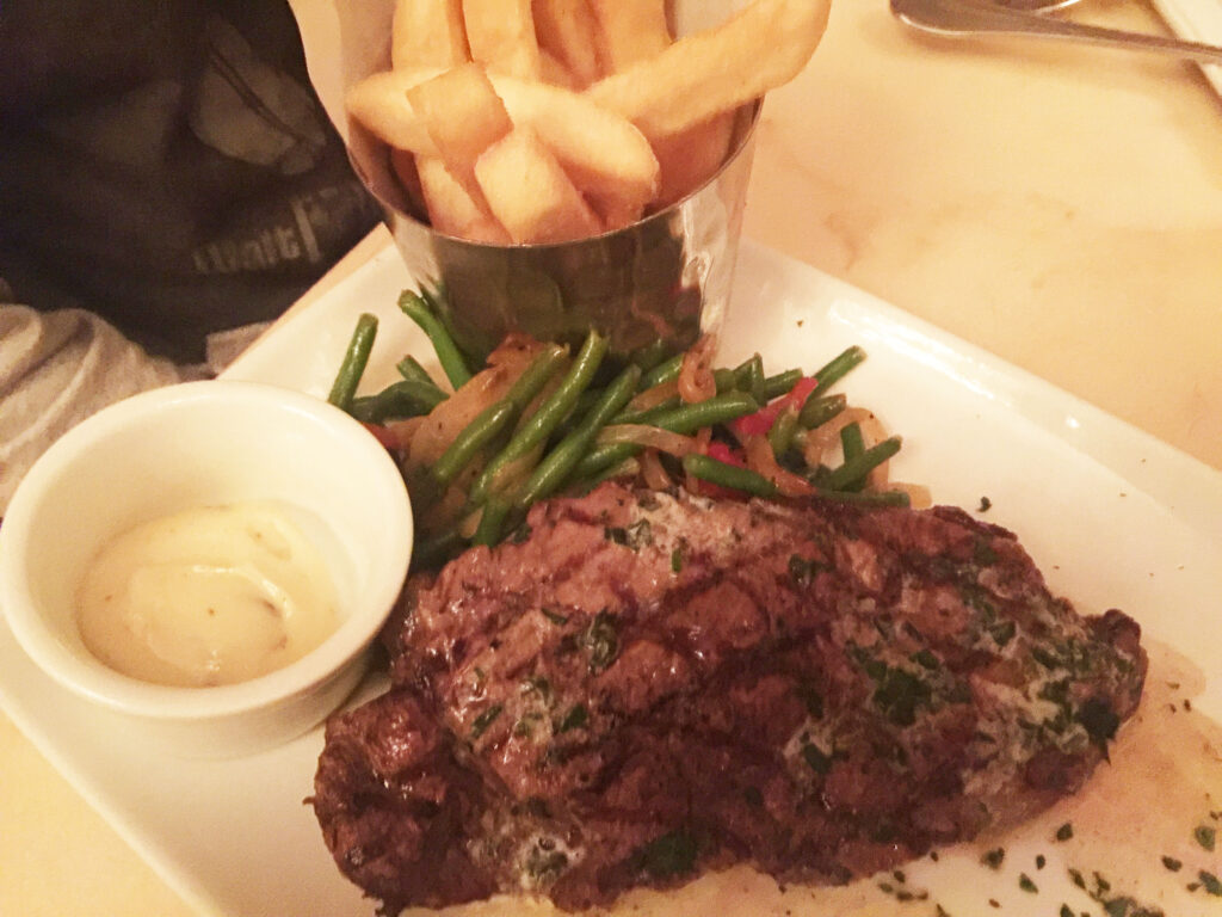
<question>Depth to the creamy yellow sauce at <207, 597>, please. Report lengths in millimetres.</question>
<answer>257</answer>
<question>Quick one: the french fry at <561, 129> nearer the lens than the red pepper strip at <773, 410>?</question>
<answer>yes</answer>
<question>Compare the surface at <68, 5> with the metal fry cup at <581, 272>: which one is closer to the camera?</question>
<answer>metal fry cup at <581, 272></answer>
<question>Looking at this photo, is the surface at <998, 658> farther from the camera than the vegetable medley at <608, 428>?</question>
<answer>no</answer>
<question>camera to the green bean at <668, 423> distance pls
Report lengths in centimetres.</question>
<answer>28.1</answer>
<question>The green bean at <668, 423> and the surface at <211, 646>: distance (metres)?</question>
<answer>0.106</answer>
